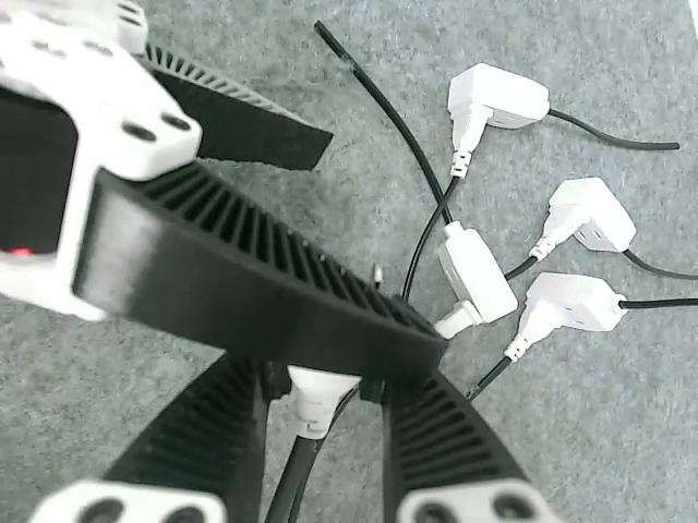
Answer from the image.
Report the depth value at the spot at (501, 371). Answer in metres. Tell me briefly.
Relative to the camera, the spot at (501, 371) sits at a depth of 0.297 metres.
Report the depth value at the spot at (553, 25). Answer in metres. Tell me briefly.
Relative to the camera, the spot at (553, 25) sits at a depth of 0.308 metres.
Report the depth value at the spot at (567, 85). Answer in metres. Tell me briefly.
Relative to the camera, the spot at (567, 85) sits at a depth of 0.313 metres.
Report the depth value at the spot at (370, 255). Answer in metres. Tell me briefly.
Relative to the camera, the spot at (370, 255) sits at a depth of 0.268 metres.
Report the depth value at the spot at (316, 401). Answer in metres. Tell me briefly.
Relative to the camera, the spot at (316, 401) sits at a depth of 0.120 metres.
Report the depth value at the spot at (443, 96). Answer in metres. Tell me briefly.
Relative to the camera, the spot at (443, 96) sits at a depth of 0.282 metres.
